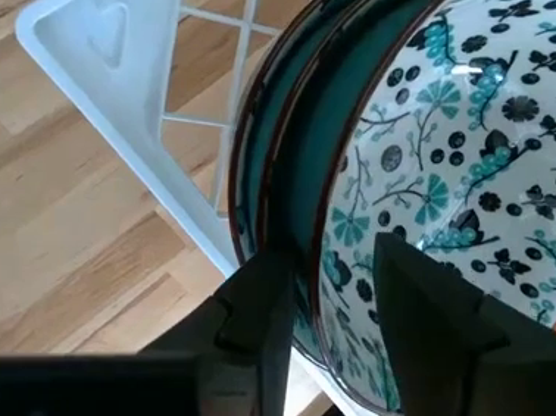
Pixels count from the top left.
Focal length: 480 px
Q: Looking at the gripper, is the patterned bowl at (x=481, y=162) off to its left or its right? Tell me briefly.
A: Right, that's it.
